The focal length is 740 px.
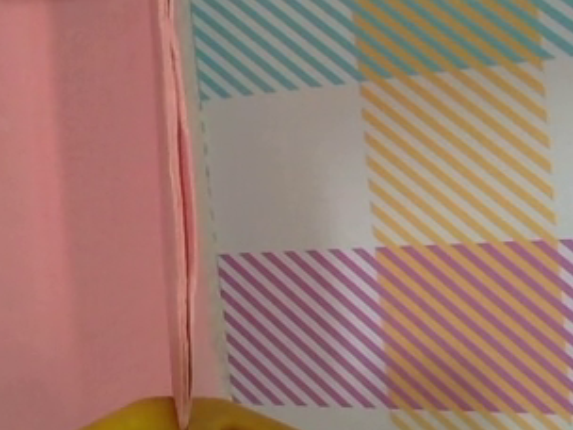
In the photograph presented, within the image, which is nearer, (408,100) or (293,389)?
(408,100)

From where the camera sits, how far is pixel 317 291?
41.2cm

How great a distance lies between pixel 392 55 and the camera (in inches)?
15.14

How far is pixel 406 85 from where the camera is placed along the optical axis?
0.386 meters

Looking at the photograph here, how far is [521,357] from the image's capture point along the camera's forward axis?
0.394 meters

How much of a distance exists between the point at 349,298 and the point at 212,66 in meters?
0.146

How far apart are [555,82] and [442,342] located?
0.461 feet

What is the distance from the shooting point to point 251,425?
85 millimetres

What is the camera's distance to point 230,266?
41.8cm

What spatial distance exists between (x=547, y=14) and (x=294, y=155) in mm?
139

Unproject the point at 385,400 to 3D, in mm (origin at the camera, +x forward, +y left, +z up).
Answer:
(412, -51, -98)

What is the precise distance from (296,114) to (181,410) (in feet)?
1.057

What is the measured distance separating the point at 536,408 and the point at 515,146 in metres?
0.131

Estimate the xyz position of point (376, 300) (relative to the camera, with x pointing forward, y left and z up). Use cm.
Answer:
(40.6, -4.6, -4.5)

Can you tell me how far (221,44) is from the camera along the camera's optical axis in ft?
1.314

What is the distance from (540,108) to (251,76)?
144 mm

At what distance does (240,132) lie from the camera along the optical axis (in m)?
0.407

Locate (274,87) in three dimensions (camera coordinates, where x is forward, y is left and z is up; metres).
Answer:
(0.399, 0.007, 0.069)

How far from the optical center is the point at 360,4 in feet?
1.260
